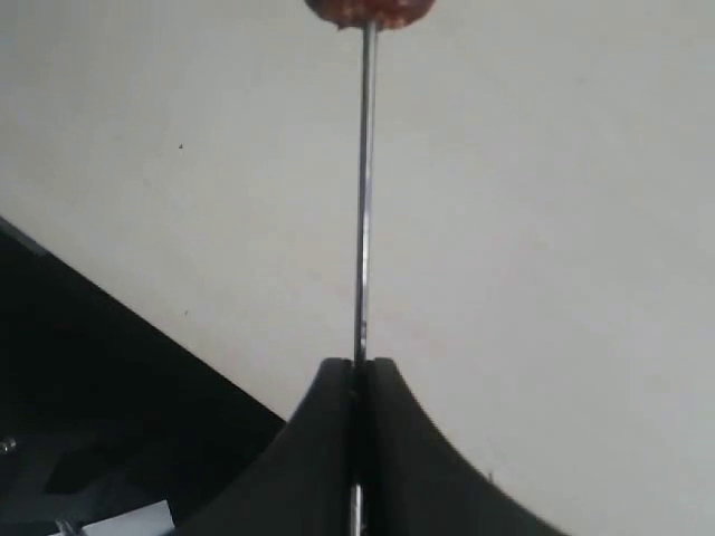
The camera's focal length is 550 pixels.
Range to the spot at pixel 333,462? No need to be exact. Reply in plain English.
The spot at pixel 333,462 appears at a camera distance of 8 cm.
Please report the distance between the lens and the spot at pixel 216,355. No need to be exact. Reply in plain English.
The spot at pixel 216,355 has a depth from the camera of 29 cm.
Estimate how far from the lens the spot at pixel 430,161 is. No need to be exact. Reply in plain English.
The distance between the lens and the spot at pixel 430,161 is 25 cm.
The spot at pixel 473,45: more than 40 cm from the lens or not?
No.
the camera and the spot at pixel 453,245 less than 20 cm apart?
No.
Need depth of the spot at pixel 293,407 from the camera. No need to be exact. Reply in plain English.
The spot at pixel 293,407 is at a depth of 28 cm.
